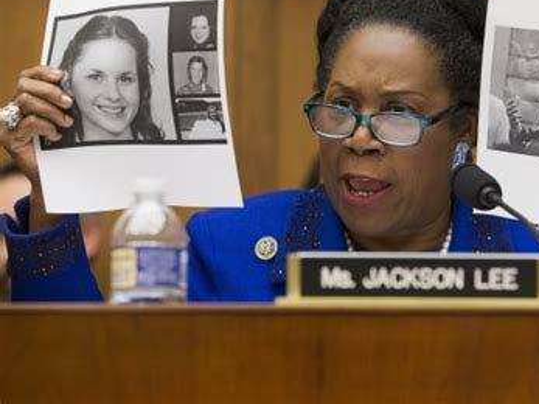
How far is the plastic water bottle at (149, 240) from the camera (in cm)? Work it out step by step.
Opposite edges: (150, 176), (148, 302)
Real size: about 13.2 cm
Size in the image = sqrt((150 - 148)^2 + (302 - 176)^2) = 126 px
Focal length: about 4010 px
Distance = focal length * real size / size in the image = 4010 * 13.2 / 126 = 420.1 cm
